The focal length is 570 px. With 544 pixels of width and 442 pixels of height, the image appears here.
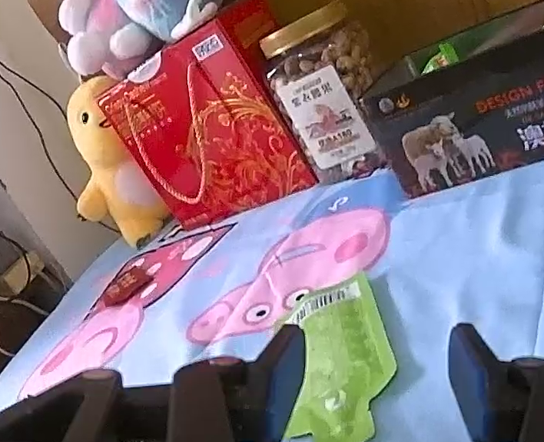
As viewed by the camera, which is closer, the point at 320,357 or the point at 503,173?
the point at 320,357

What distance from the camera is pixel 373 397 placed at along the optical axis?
0.25m

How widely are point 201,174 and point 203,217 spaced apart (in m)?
0.06

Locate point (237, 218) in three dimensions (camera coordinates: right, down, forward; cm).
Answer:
(-3.7, -0.2, 61.2)

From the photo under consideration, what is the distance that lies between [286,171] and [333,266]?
0.20m

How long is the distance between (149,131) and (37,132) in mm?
393

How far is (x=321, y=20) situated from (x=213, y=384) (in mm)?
449

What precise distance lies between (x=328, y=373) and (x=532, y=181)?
174 mm

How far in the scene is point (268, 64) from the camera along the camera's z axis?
52.2 centimetres

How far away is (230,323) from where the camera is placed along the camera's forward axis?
15.84 inches

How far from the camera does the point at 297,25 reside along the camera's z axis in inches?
19.07

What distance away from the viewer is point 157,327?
475mm

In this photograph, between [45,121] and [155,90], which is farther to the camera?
[45,121]

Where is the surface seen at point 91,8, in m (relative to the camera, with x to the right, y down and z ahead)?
(-0.218, -0.240, 0.612)

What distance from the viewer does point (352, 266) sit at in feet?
1.22

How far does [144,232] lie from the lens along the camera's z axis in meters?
0.74

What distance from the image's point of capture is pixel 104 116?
0.66m

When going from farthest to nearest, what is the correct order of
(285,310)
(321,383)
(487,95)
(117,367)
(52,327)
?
1. (52,327)
2. (117,367)
3. (285,310)
4. (487,95)
5. (321,383)

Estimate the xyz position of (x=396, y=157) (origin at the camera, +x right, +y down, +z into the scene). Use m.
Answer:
(0.088, -0.045, 0.399)

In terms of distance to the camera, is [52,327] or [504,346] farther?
[52,327]

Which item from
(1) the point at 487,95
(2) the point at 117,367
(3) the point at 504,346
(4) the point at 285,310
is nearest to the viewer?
(3) the point at 504,346

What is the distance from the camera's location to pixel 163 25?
55.7 cm

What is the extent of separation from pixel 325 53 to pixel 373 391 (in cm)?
32.6
